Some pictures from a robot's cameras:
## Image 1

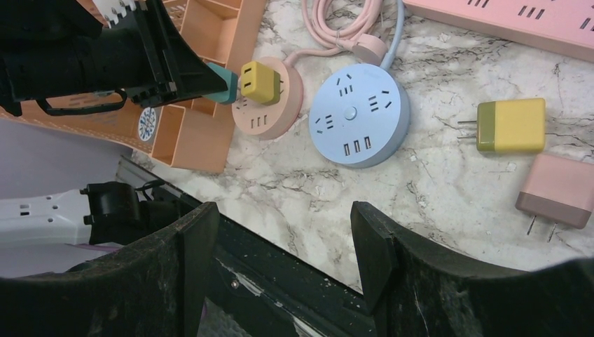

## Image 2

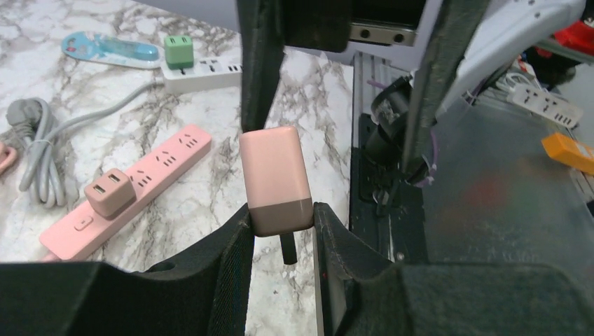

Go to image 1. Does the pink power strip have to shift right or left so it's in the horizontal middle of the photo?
left

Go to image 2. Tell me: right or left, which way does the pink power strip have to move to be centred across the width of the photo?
right

